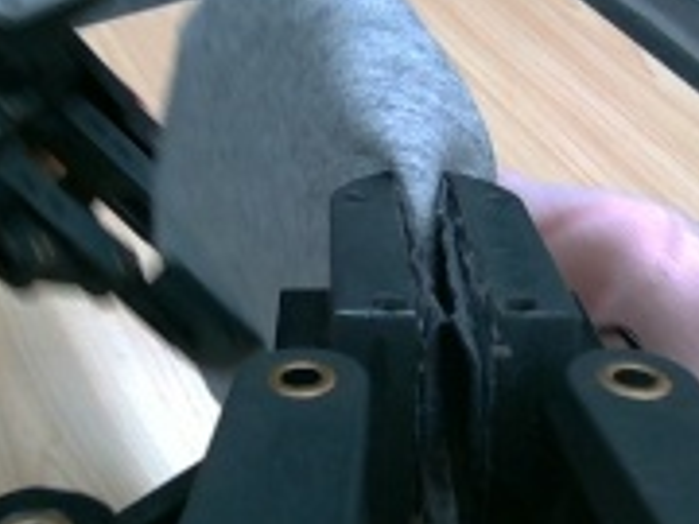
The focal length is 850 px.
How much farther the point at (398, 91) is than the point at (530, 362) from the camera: 2.9 cm.
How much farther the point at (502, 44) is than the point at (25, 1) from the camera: 40.2 cm.
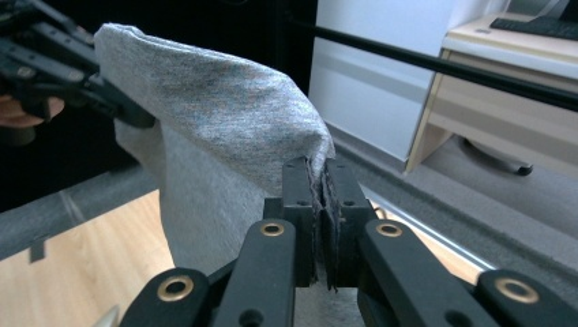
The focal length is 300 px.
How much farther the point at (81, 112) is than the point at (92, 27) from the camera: 24.8 cm.
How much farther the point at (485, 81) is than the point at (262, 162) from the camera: 77.7 cm.
